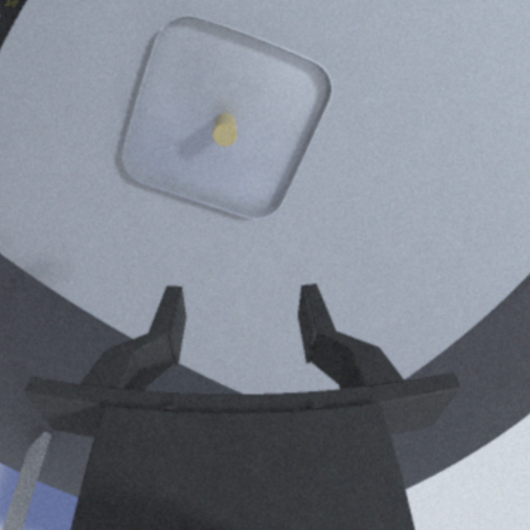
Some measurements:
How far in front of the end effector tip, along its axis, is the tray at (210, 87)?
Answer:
36.2 centimetres
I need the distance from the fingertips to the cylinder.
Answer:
29.0 centimetres
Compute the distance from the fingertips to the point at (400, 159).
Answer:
44.8 centimetres
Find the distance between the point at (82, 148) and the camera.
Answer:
45.7 centimetres
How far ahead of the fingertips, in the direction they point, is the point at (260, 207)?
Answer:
36.2 centimetres
